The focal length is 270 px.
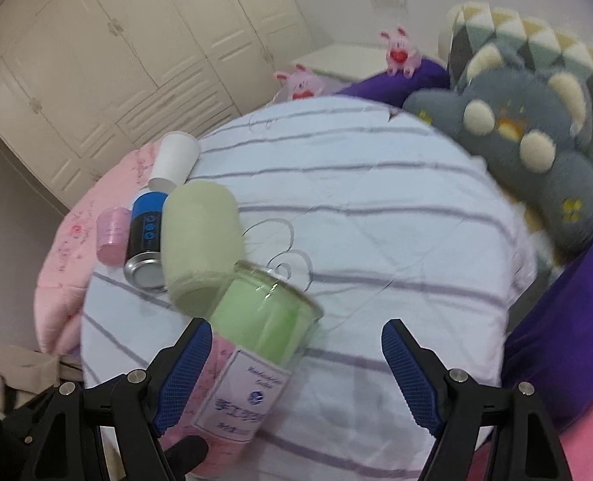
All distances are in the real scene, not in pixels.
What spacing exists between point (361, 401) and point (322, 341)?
51mm

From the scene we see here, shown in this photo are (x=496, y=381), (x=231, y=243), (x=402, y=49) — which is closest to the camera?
(x=496, y=381)

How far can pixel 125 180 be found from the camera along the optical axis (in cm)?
104.7

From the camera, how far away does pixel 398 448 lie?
0.370 ft

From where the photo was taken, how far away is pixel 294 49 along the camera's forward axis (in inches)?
66.03

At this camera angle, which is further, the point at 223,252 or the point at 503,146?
the point at 503,146

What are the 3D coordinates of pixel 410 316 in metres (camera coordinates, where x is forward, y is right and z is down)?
(0.159, 0.075, 0.049)

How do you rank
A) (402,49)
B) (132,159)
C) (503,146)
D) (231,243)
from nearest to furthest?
1. (231,243)
2. (503,146)
3. (402,49)
4. (132,159)

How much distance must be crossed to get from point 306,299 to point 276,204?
14.3 cm

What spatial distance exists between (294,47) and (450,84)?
150.4 cm

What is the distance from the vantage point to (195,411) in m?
0.110

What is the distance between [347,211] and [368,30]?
1521 mm

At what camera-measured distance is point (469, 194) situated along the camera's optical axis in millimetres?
195

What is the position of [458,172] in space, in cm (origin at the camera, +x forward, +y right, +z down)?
(21.2, 15.2, -6.6)

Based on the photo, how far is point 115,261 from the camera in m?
0.314

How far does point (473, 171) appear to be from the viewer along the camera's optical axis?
0.211 m

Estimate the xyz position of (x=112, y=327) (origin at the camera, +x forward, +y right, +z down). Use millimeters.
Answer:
(262, -231, 106)

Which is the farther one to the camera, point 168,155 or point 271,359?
point 168,155

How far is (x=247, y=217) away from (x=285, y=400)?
185mm

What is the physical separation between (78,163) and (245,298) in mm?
2189

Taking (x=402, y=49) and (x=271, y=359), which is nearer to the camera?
(x=271, y=359)

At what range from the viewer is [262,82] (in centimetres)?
176.8

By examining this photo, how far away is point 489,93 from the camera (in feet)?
1.501
